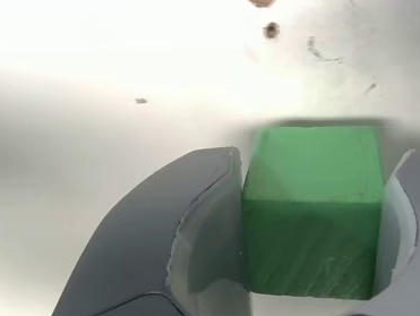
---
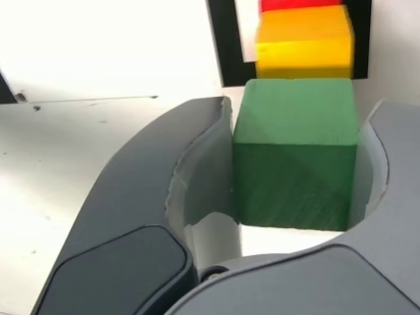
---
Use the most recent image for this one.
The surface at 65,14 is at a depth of 259 millimeters.
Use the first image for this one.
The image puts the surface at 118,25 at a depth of 168 millimeters.
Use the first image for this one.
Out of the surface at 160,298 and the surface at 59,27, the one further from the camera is the surface at 59,27.
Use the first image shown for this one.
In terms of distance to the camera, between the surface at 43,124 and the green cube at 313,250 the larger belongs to the surface at 43,124.
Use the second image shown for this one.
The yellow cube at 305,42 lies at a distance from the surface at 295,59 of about 8 millimeters.
